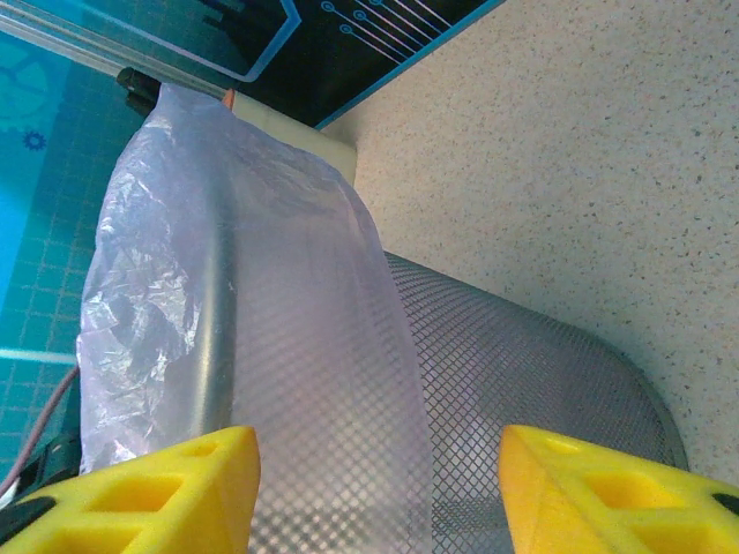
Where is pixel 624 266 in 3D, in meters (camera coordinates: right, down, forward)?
(0.175, -0.011, 0.311)

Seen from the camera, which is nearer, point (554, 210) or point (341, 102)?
point (554, 210)

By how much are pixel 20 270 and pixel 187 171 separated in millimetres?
739

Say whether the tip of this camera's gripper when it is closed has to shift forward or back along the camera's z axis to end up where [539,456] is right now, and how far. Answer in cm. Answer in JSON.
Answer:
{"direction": "back", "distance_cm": 1.9}

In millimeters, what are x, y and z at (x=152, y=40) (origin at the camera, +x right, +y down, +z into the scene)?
(-346, -382, 709)

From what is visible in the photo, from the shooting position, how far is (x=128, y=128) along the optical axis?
0.762 metres

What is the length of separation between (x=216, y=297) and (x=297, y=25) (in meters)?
0.645

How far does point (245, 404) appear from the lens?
9.2cm

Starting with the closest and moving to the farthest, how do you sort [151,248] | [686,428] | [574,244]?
[151,248] → [686,428] → [574,244]

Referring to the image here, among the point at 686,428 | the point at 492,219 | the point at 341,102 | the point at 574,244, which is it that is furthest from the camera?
the point at 341,102

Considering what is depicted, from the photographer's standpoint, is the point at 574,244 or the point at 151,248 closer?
the point at 151,248

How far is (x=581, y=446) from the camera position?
7.9cm

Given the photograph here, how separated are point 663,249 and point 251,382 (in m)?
0.295

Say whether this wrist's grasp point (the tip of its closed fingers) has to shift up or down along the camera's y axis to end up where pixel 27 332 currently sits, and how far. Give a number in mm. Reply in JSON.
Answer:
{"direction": "down", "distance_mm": 43}

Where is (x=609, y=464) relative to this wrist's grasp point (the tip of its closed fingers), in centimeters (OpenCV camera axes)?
(3.7, -0.5, -2.2)

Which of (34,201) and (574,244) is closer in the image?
(574,244)

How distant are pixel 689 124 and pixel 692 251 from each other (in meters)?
0.088

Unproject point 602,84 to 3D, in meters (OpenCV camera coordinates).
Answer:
(0.185, -0.157, 0.358)

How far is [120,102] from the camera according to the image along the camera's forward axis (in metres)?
0.755

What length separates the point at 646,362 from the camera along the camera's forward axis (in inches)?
11.25

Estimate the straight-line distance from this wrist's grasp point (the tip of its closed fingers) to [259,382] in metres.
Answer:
0.028

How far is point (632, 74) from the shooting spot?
1.108 ft

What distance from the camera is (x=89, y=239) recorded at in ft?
2.379

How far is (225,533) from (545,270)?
0.338 metres

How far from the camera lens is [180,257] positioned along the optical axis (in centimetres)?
10.8

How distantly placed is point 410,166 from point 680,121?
31.1 centimetres

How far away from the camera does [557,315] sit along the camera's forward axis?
34.9 cm
